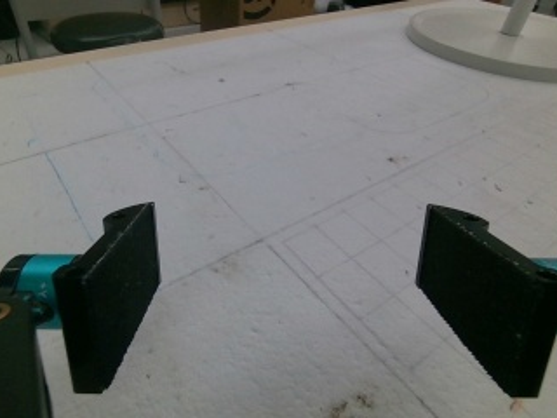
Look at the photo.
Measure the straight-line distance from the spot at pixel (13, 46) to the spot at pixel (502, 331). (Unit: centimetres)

Around 212.1 centimetres.

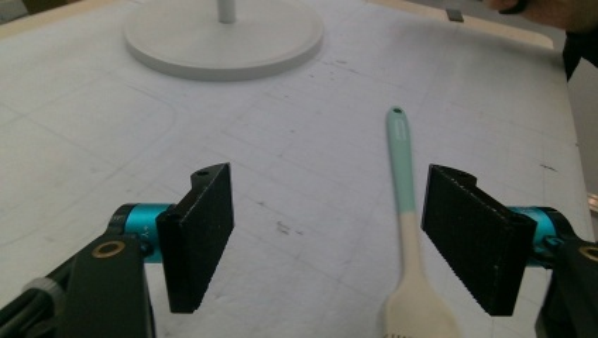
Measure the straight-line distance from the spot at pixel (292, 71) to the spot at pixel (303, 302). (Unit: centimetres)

Around 21.4 centimetres.

